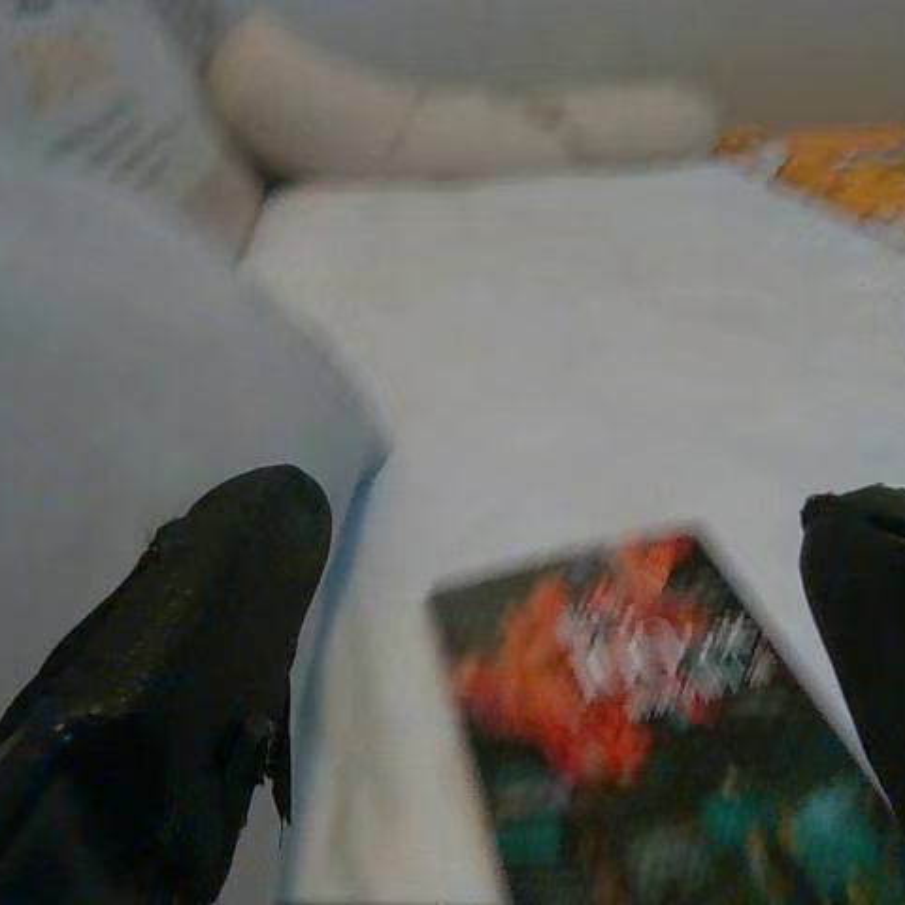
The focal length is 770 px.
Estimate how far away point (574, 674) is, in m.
0.34
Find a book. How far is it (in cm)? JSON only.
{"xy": [647, 738], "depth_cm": 31.1}
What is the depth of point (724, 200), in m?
0.99
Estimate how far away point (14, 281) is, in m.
0.27
